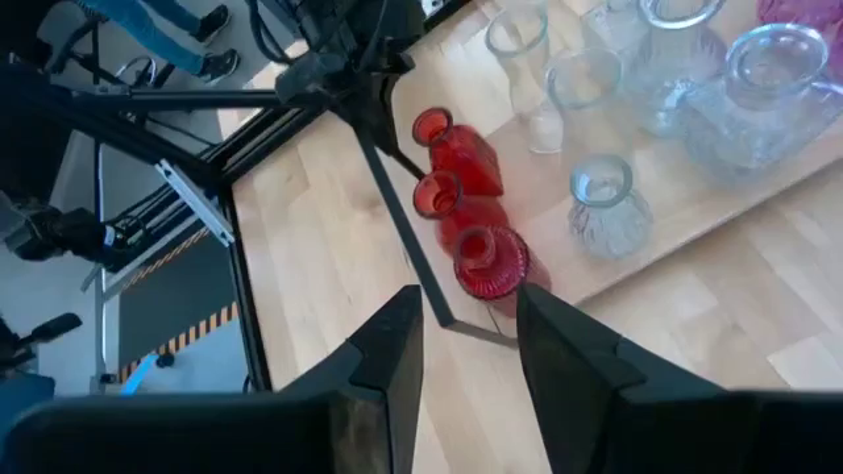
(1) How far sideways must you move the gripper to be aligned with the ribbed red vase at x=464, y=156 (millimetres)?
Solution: right: 25
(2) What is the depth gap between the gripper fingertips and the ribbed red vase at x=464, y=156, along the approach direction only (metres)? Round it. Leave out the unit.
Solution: 0.26
